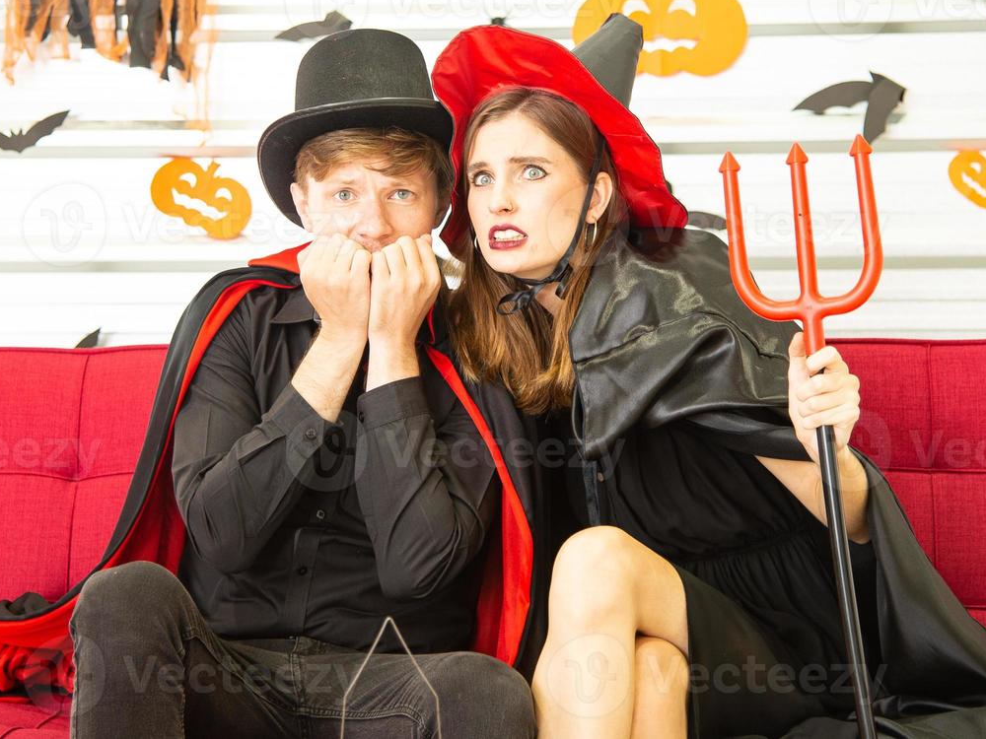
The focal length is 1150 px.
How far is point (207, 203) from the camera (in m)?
3.037
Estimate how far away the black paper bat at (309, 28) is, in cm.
303.5
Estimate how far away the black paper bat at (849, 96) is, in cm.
293.9
